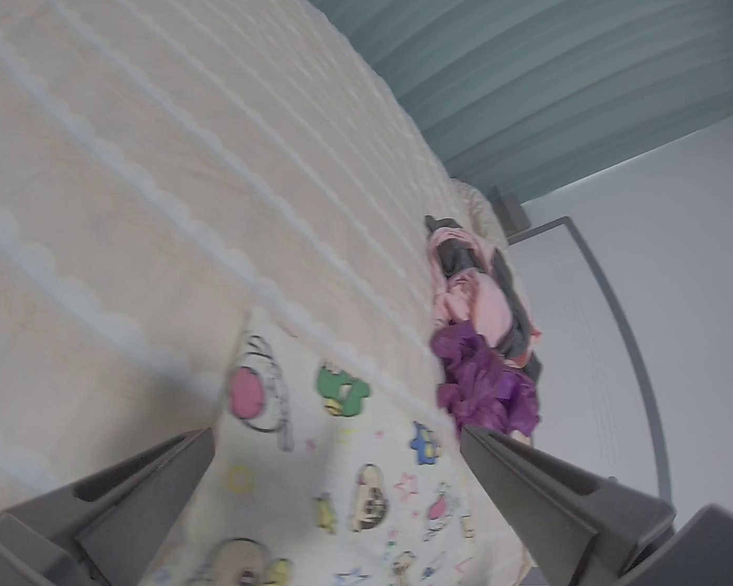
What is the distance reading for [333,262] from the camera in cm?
25.4

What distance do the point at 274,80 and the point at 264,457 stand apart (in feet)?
1.326

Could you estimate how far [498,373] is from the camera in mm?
362

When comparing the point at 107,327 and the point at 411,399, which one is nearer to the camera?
the point at 107,327

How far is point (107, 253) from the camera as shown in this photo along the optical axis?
0.332 ft

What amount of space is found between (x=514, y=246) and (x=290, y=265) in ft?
4.735

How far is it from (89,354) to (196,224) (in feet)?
0.329

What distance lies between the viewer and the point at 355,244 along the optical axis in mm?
299

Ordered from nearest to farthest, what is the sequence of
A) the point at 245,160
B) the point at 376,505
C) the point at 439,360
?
1. the point at 376,505
2. the point at 245,160
3. the point at 439,360

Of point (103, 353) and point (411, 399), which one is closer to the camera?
point (103, 353)

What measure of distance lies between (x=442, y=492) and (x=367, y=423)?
124mm

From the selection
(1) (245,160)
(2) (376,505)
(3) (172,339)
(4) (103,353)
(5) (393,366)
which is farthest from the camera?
(5) (393,366)

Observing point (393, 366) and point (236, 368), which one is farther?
point (393, 366)

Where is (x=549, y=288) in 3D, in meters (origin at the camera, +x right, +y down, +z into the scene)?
(0.817, -0.023, 1.096)

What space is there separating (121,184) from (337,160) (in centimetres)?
27.0

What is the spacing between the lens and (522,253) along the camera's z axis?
1294 millimetres

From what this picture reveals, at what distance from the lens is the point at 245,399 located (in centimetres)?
12.9

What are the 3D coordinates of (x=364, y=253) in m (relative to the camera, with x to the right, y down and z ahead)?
(-0.002, -0.046, 0.309)

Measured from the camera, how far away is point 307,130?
304 millimetres

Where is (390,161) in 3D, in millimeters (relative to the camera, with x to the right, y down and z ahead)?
(51, -263, 517)

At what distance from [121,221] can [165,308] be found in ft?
0.185

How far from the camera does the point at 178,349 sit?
0.392 feet

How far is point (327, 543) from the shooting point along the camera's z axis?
0.377ft
